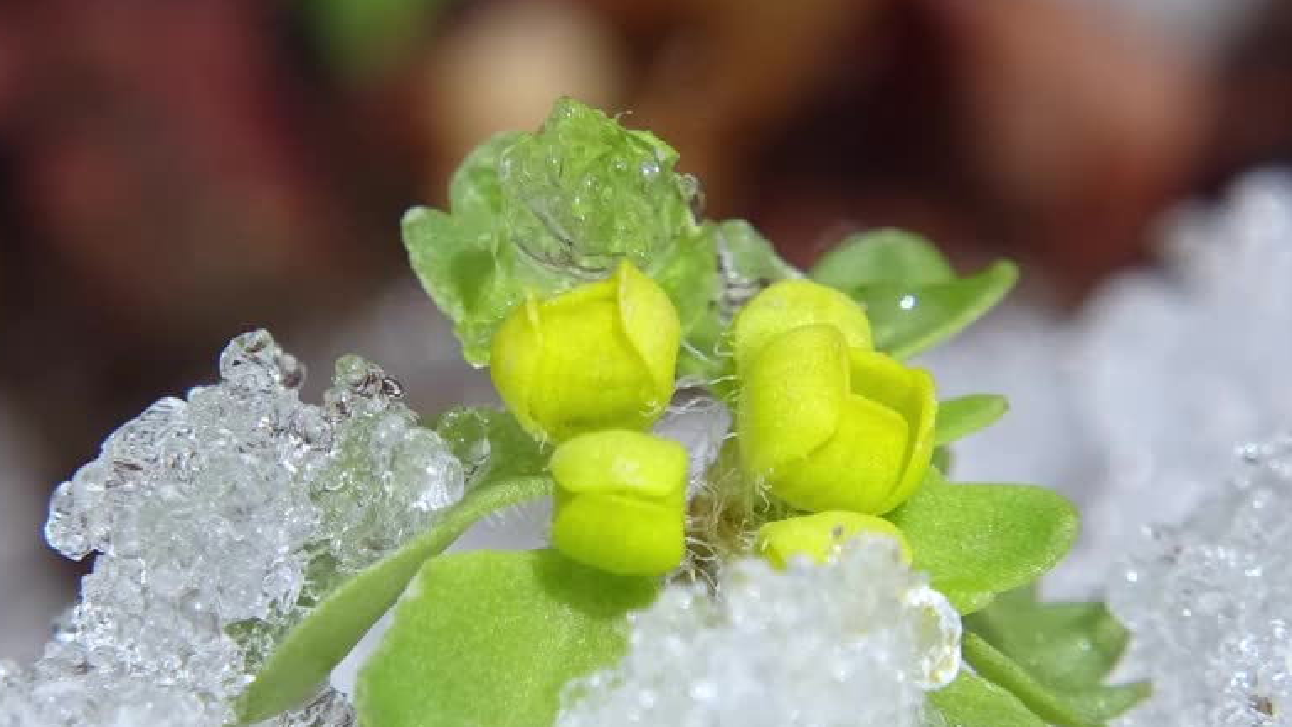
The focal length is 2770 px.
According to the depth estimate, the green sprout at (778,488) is 5 cm from the camera.
